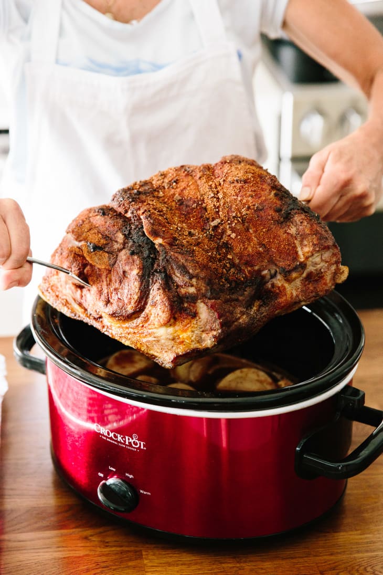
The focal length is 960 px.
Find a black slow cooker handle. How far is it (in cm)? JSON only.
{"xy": [24, 350], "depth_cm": 108.7}
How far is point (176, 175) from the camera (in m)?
1.035
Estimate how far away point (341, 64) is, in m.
1.306
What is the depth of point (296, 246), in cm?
96.6
